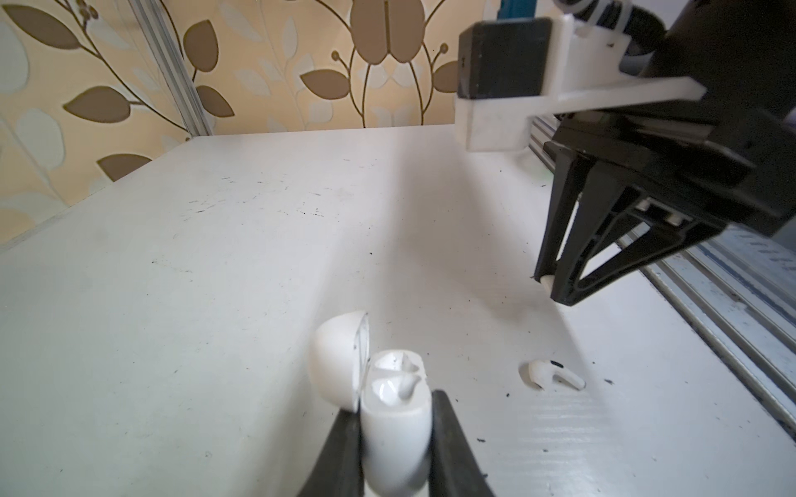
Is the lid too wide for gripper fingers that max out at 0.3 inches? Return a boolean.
True
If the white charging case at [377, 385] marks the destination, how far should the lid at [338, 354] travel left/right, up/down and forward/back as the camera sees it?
Right: 0.5 inches, down: 0.3 inches, back: 0.1 inches
